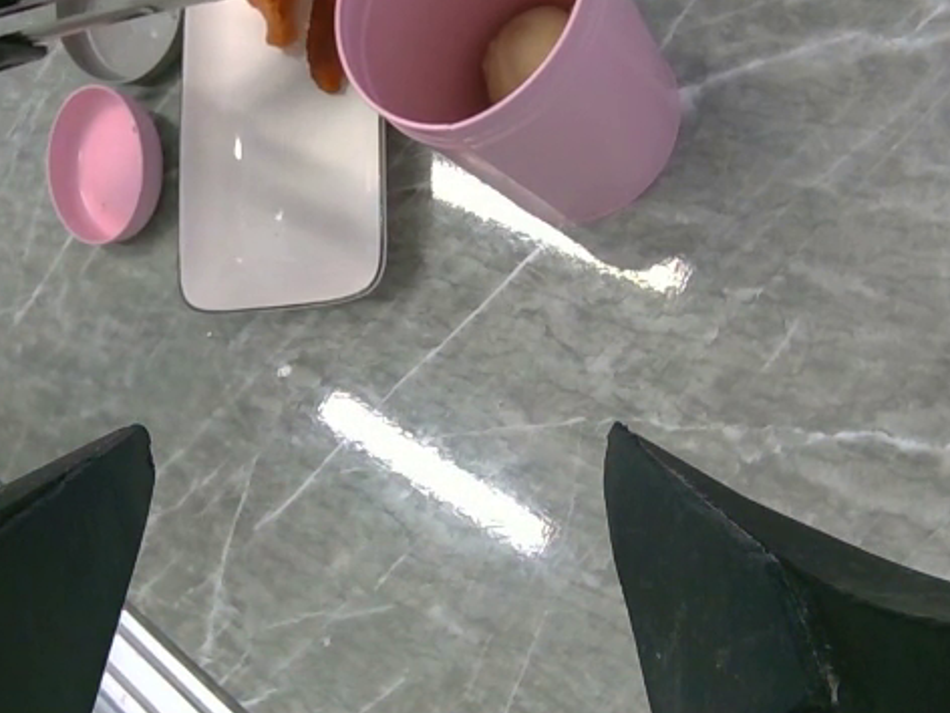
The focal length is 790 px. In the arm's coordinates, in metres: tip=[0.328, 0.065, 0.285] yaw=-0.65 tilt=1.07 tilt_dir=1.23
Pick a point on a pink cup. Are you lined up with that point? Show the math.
Pink cup: pixel (548, 91)
Spot straight below the gripper: (672, 439)
Offset right in the image ≈ -0.009 m
Offset up in the image ≈ 0.123 m
Image right, in the arm's axes = (cos(yaw), sin(yaw)) = (cos(-0.65), sin(-0.65)) = (0.796, -0.605)
Image up, in the arm's axes = (-sin(yaw), cos(yaw)) = (0.605, 0.796)
Move = offset right * image right + offset up * image up = -0.009 * (0.796, -0.605) + 0.123 * (0.605, 0.796) = (0.067, 0.103) m
Goal = tip + move = (0.328, 0.065) + (0.067, 0.103) = (0.395, 0.168) m
Length of the move = sqrt(0.067^2 + 0.103^2) = 0.123 m
Lined up (within 0.02 m)? 0.123 >= 0.02, so no
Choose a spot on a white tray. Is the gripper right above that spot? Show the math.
White tray: pixel (282, 212)
Spot straight below the gripper: (672, 439)
Offset right in the image ≈ -0.231 m
Offset up in the image ≈ 0.142 m
Image right, in the arm's axes = (cos(yaw), sin(yaw)) = (cos(-0.65), sin(-0.65)) = (0.796, -0.605)
Image up, in the arm's axes = (-sin(yaw), cos(yaw)) = (0.605, 0.796)
Move = offset right * image right + offset up * image up = -0.231 * (0.796, -0.605) + 0.142 * (0.605, 0.796) = (-0.098, 0.253) m
Goal = tip + move = (0.328, 0.065) + (-0.098, 0.253) = (0.230, 0.318) m
Length of the move = sqrt((-0.098)^2 + 0.253^2) = 0.271 m
Lined up (within 0.02 m)? 0.271 >= 0.02, so no
